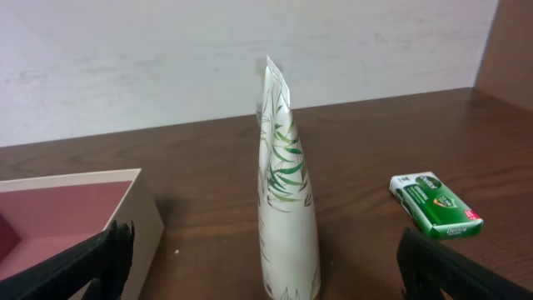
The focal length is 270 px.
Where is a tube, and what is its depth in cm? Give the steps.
Pixel: (286, 200)
Edge pixels: (257, 180), (309, 176)
Apparent size = sqrt((309 - 257)^2 + (180 - 176)^2) = 52 px
Physical size: about 3.4 cm
Depth = focal length * physical size / apparent size = 270 * 3.4 / 52 = 17.7 cm
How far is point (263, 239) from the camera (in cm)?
19.4
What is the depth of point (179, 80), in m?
0.552
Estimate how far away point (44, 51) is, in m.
0.504
